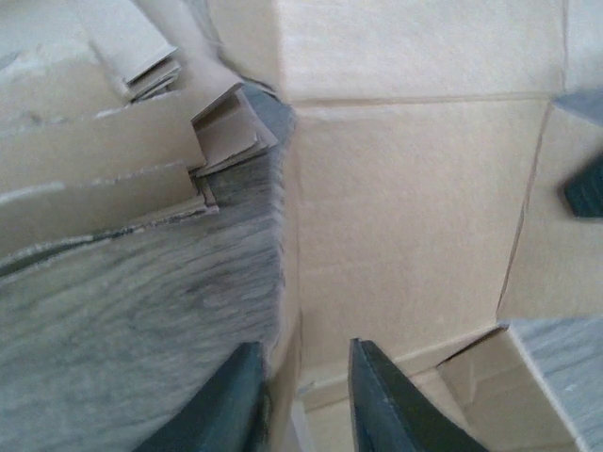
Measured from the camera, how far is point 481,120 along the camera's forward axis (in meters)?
0.117

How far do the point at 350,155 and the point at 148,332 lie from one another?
0.606 ft

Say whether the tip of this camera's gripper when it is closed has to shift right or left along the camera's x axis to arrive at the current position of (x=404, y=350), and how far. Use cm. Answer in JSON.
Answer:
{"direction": "right", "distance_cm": 3.8}

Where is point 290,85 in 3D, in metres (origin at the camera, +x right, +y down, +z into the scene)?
(-0.003, -0.033, 0.085)

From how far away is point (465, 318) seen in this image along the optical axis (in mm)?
155

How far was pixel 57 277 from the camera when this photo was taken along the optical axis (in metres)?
0.242

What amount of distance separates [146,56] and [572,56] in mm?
289

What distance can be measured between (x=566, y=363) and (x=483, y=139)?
0.583 ft

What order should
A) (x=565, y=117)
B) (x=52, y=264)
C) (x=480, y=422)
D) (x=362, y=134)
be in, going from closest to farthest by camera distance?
(x=362, y=134)
(x=565, y=117)
(x=480, y=422)
(x=52, y=264)

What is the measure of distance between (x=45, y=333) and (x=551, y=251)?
0.275 meters

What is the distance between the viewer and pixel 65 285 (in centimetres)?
23.9

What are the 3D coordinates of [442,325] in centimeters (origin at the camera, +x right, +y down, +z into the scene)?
(5.5, 3.9, 14.8)

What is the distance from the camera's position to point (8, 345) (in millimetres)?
219

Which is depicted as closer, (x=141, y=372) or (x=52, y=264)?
(x=141, y=372)

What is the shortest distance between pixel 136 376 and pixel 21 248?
0.096m

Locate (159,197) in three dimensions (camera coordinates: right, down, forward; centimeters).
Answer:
(-8.8, -1.9, 22.3)

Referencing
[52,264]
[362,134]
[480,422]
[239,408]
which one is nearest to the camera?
[239,408]

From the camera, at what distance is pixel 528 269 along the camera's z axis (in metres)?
0.155

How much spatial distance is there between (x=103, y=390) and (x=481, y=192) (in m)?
0.220

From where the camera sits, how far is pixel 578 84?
129mm

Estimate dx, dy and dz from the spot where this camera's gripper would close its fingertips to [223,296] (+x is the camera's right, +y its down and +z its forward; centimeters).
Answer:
(-5.3, 0.8, 14.3)

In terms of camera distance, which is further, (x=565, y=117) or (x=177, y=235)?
(x=177, y=235)

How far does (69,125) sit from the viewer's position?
0.622 feet

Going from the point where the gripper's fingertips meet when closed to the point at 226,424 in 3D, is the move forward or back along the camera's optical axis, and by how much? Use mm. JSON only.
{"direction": "back", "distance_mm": 29}

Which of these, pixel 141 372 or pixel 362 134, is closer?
pixel 362 134

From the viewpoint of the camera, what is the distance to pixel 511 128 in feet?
0.408

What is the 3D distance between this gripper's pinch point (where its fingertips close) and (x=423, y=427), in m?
0.045
